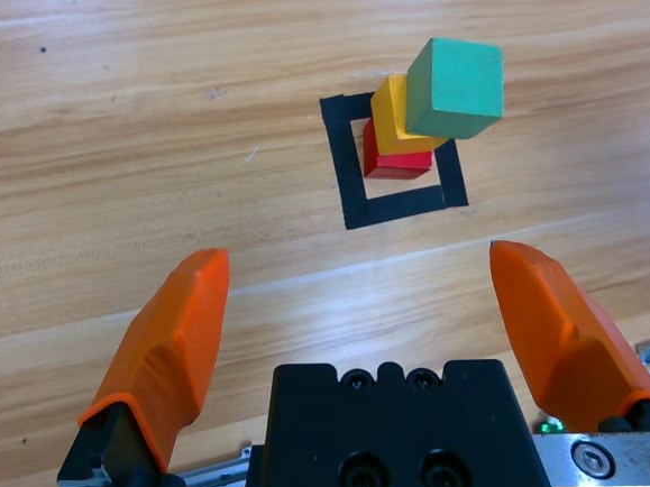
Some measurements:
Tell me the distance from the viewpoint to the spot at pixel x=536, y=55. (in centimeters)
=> 36.8cm.
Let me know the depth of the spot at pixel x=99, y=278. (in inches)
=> 12.1in.
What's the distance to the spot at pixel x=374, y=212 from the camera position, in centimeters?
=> 33.8cm.
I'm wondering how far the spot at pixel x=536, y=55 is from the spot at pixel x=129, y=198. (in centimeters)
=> 34.7cm.
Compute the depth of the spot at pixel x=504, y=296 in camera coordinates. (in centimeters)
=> 12.6cm.
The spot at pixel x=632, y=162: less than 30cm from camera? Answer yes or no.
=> No.
